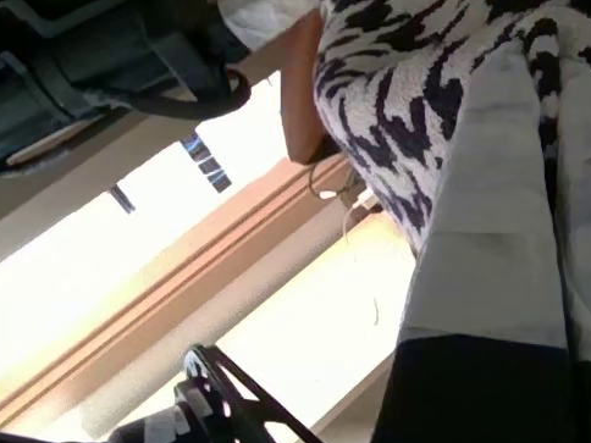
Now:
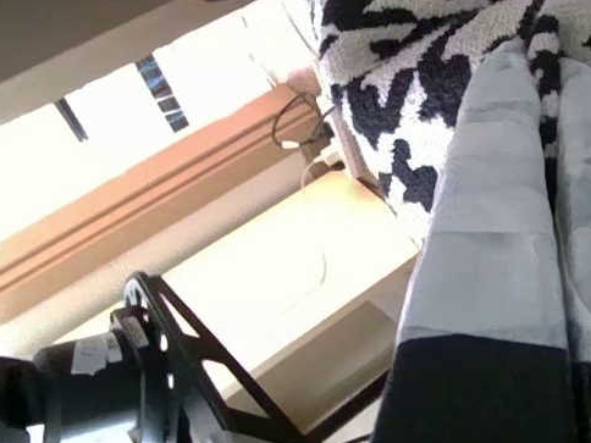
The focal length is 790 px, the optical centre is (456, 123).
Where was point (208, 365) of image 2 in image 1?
[270, 426]
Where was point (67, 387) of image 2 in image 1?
out of view
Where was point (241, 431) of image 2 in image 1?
out of view
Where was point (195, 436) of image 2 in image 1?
out of view
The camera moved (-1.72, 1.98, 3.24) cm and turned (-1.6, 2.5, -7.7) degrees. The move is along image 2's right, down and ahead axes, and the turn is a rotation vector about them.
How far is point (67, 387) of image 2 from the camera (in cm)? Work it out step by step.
In image 1: out of view, so can't triangulate
Depth ≈ 61.9 cm
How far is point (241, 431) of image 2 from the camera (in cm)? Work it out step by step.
In image 1: out of view, so can't triangulate
Depth ≈ 55.1 cm
